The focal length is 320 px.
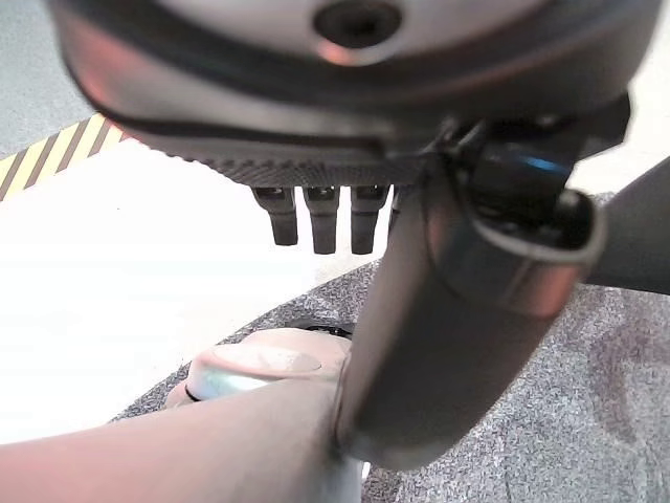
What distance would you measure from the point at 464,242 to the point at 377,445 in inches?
3.09

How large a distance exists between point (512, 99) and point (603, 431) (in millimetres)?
622

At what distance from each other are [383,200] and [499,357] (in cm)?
9.1

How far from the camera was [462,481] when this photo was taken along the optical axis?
1.500ft

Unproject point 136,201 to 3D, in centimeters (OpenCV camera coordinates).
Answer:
(-36.1, -10.6, 52.8)

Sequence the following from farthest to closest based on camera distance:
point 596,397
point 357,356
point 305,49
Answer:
1. point 596,397
2. point 357,356
3. point 305,49

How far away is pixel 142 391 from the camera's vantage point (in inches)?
18.30

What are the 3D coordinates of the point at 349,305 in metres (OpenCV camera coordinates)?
(-0.004, 0.064, 0.497)

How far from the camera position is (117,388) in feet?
1.523

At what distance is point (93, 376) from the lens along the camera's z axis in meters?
0.466

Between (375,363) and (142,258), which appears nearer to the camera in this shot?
(375,363)

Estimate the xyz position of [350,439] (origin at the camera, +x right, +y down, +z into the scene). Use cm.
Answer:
(0.0, 6.0, 10.8)

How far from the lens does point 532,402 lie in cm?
48.4

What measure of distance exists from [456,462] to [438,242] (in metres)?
0.514

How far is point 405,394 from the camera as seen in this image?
0.280ft

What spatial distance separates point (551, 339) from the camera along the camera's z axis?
19.81 inches

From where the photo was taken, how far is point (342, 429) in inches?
4.30

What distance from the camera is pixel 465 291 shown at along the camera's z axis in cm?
6.1

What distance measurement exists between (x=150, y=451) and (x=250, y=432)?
2.8 centimetres

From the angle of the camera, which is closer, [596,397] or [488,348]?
[488,348]

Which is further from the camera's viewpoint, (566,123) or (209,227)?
(209,227)

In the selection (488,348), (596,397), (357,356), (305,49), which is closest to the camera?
(305,49)

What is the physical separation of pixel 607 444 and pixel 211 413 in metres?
0.615
